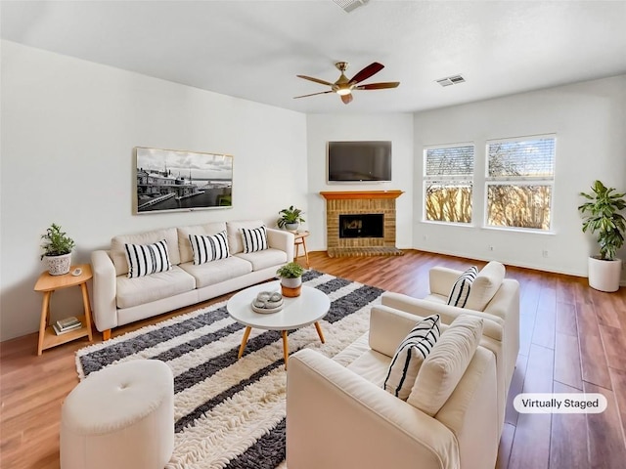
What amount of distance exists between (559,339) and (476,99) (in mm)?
3909

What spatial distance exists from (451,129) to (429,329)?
5.08 meters

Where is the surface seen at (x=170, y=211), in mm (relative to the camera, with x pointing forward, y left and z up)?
(3980, 1906, 308)

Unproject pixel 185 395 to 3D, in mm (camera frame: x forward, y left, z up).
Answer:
(2012, 864, -1089)

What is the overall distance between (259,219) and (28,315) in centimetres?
311

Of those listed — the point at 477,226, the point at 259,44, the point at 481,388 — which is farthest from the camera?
the point at 477,226

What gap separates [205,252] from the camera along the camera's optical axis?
3754mm

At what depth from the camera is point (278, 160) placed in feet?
17.7

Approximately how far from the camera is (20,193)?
9.21 feet

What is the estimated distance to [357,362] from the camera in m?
1.74

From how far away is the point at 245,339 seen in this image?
94.9 inches

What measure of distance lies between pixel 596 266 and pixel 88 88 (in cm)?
639

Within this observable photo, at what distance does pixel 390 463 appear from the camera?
3.30 feet

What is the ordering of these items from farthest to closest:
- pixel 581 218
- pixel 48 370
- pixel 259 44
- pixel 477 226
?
1. pixel 477 226
2. pixel 581 218
3. pixel 259 44
4. pixel 48 370

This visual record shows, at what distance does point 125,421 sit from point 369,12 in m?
3.08

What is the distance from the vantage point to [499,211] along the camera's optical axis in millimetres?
5176

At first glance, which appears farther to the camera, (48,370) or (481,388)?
(48,370)

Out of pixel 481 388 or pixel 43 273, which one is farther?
pixel 43 273

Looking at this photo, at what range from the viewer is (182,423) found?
1780 millimetres

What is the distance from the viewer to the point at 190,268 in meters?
3.55

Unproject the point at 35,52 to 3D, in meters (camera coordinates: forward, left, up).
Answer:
(2.83, 2.64, 1.74)

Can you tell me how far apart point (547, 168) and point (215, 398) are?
543 centimetres

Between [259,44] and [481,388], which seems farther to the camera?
[259,44]
